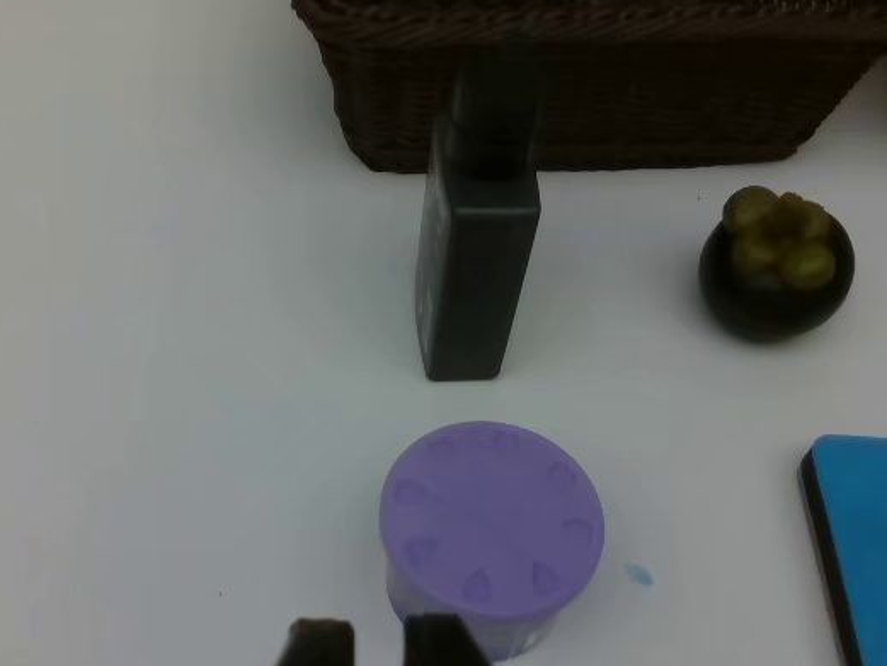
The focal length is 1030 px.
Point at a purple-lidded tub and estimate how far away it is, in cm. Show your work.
Position in the image: (491, 516)
Edges: (384, 489), (590, 579)
Apparent size = √((590 − 384)² + (579 − 489)²) = 225 px
Real size ≈ 7.4 cm
Depth = focal length × real size ÷ apparent size = 1030 × 7.4 ÷ 225 = 33.9 cm
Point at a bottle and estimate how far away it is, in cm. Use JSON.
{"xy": [480, 218], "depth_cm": 36.9}
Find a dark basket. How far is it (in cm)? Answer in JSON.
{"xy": [661, 74], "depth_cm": 46.3}
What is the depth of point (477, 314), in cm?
41.2
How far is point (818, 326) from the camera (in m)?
0.45
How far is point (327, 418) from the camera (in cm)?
43.7
